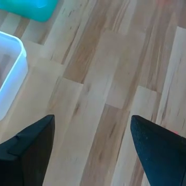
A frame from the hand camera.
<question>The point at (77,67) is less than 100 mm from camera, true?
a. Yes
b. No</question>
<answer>b</answer>
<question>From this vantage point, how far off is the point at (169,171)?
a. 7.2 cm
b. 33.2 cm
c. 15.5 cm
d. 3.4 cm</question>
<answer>a</answer>
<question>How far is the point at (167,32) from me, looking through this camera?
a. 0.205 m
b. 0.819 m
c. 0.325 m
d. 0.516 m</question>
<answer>c</answer>
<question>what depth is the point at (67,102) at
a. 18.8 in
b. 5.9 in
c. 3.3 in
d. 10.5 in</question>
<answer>d</answer>
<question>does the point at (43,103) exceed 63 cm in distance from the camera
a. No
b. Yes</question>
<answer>a</answer>
